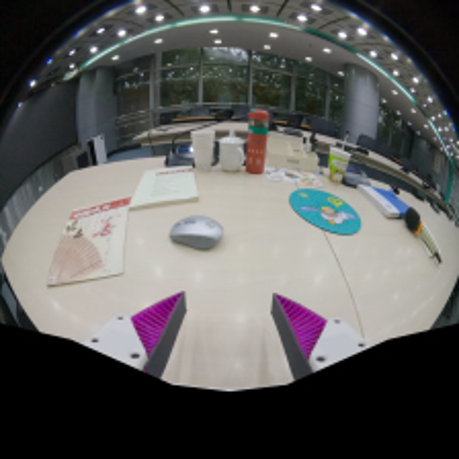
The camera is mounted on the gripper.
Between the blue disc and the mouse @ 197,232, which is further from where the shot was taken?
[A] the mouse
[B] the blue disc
B
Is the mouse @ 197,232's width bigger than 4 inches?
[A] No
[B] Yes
A
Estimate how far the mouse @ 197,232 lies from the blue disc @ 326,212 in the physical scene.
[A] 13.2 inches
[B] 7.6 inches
A
